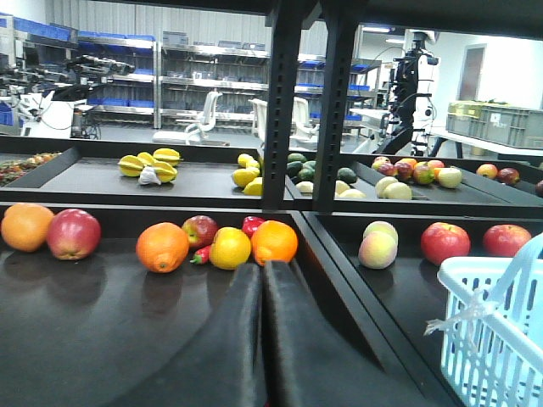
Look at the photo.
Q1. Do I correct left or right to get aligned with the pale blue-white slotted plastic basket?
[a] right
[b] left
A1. a

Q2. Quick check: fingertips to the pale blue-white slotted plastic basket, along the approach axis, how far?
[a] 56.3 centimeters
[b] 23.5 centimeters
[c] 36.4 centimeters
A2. b

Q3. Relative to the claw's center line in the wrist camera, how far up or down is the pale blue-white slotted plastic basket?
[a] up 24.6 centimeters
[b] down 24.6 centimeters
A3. b

